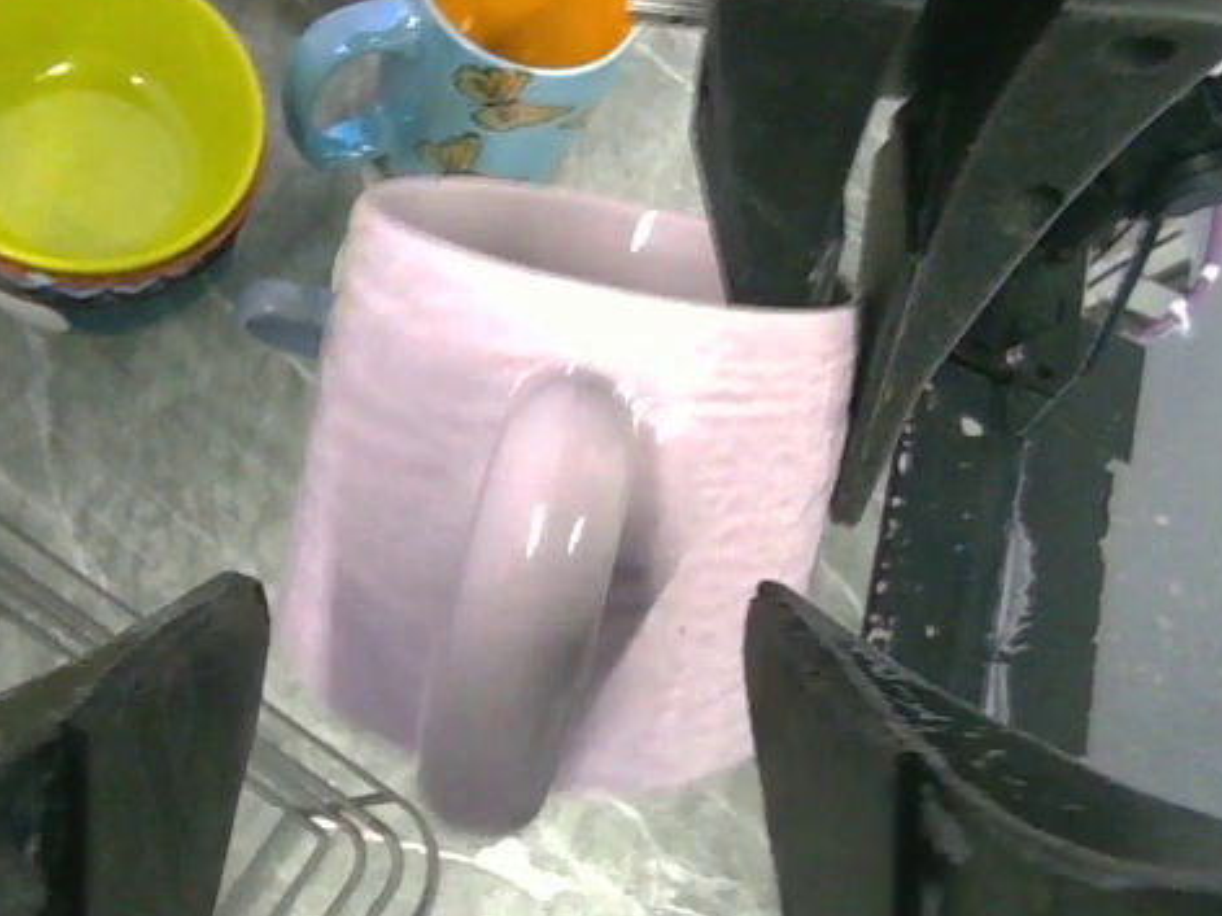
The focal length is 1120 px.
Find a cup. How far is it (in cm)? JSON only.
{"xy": [463, 81], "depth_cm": 38.7}
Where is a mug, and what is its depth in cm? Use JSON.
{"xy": [577, 421], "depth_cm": 13.8}
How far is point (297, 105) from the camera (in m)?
0.399
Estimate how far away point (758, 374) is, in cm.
16.6
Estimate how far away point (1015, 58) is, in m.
0.129
